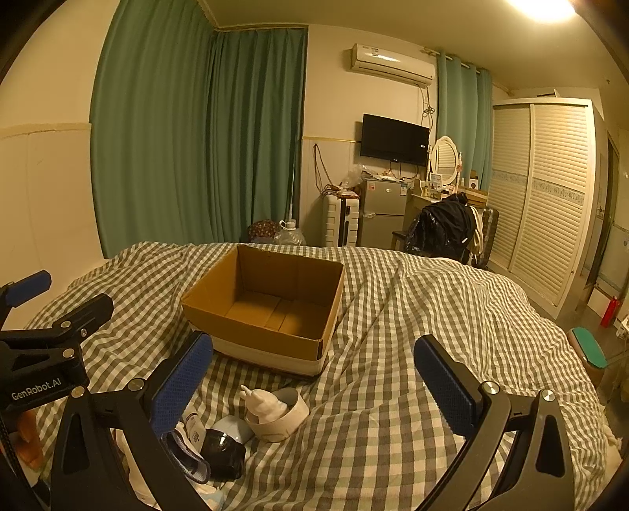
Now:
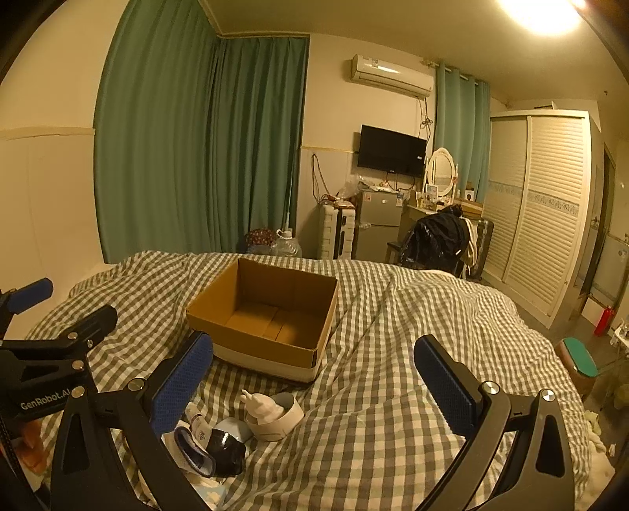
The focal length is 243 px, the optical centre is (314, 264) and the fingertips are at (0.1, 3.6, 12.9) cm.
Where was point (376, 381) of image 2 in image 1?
[388, 374]
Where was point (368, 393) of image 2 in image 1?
[380, 387]
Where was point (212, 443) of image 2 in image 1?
[208, 445]
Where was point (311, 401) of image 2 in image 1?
[317, 397]
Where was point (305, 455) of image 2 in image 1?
[311, 460]
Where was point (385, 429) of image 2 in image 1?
[401, 429]
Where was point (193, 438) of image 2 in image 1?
[186, 440]
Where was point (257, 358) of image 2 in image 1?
[259, 351]
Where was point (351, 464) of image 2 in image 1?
[363, 471]
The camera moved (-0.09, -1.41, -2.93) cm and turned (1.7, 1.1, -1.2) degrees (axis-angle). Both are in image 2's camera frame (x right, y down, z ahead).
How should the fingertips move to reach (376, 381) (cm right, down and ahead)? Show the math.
Same point in image 1: (388, 374)
Lens distortion: too large to triangulate
Depth by eye ≈ 28.2 cm
Right of the camera ≈ 8.1 cm
Down from the camera ≈ 15.2 cm
From the fingertips = (right, down, depth) - fingertips = (8.1, 15.2, 28.2) - (0.1, 3.6, 12.9) = (8.0, 11.6, 15.3) cm
If I closed now, would that point be between the fingertips? no
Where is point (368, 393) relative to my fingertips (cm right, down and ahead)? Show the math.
Same point in image 1: (380, 387)
Lens distortion: too large to triangulate
Depth by eye ≈ 26.4 cm
Right of the camera ≈ 6.7 cm
Down from the camera ≈ 15.9 cm
From the fingertips = (right, down, depth) - fingertips = (6.7, 15.9, 26.4) - (0.1, 3.6, 12.9) = (6.6, 12.3, 13.5) cm
If I closed now, would that point be between the fingertips? no
